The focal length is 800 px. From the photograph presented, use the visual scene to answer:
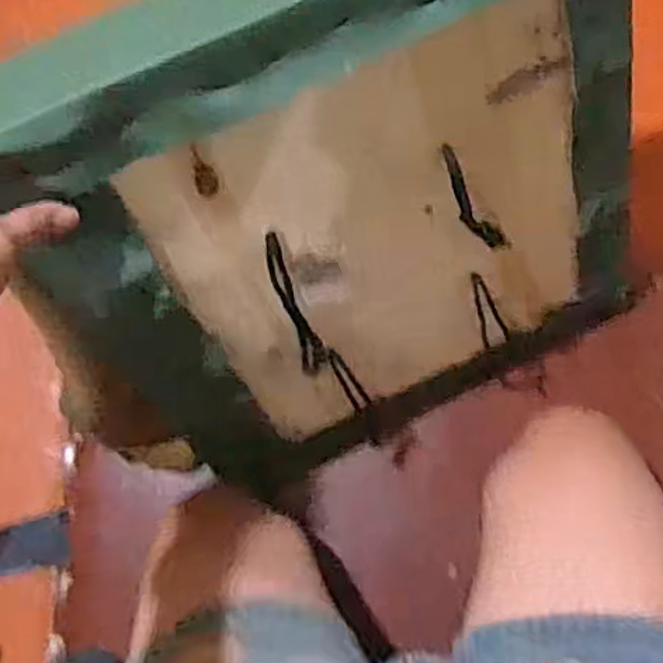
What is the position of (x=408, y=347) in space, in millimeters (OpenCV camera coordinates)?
(77, 15, 788)

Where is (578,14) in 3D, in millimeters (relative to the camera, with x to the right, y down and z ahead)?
(186, -239, 567)

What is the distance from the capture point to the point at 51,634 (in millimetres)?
899

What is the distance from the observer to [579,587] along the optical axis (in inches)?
26.14

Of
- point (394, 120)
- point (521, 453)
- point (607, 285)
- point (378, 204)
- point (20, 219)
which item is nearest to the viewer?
point (20, 219)

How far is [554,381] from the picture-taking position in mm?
894

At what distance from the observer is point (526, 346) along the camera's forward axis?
89.1 centimetres

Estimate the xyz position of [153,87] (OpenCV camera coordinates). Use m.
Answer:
(-0.110, -0.153, 0.504)

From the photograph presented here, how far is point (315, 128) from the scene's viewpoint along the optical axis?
0.572 metres

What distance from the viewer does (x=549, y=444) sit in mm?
748

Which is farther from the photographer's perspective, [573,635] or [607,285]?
[607,285]

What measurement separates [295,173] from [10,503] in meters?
0.551

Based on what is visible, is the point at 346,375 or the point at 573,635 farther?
the point at 346,375

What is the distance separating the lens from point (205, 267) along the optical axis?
24.79 inches

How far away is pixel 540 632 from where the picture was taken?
639 millimetres

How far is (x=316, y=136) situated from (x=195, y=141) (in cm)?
8.8

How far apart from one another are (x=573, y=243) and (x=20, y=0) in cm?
79.1

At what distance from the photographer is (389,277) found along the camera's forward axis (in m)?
0.719

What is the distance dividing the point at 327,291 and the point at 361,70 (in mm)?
217

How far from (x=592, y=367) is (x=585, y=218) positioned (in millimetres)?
209

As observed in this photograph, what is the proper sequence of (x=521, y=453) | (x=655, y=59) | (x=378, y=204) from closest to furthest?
(x=378, y=204), (x=521, y=453), (x=655, y=59)

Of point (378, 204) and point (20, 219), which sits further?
point (378, 204)

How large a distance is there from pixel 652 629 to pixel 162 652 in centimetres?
37.2
